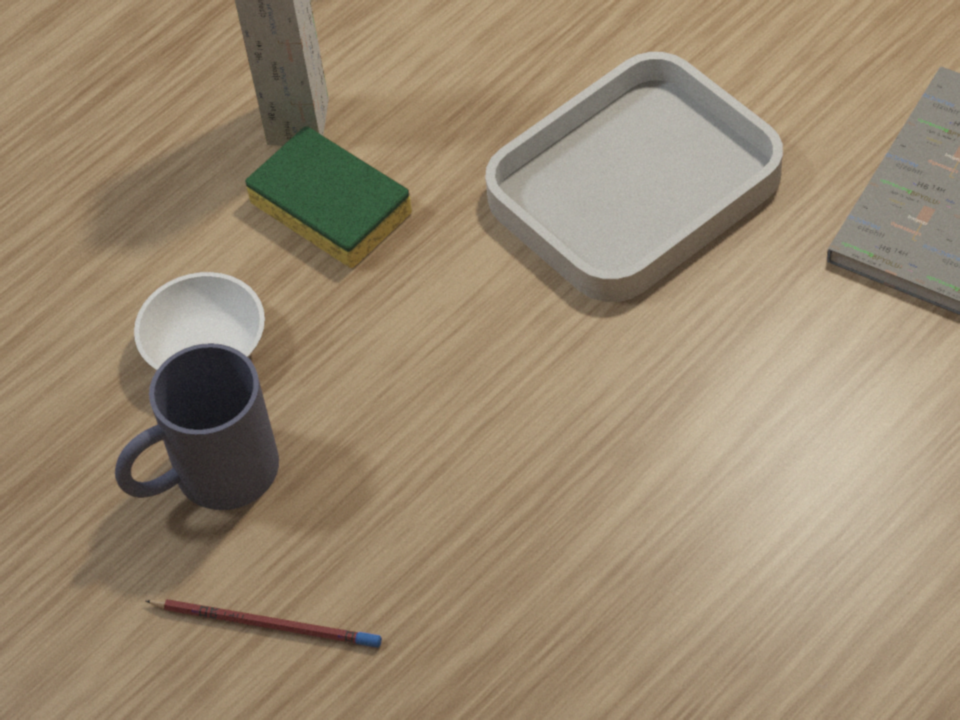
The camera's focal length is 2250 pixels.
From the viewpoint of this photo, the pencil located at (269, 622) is 1.35 m away.
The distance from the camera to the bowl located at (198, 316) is 1.49 m.
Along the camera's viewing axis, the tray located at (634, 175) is 1.53 m out.
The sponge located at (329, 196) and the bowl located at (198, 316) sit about 0.12 m from each other.
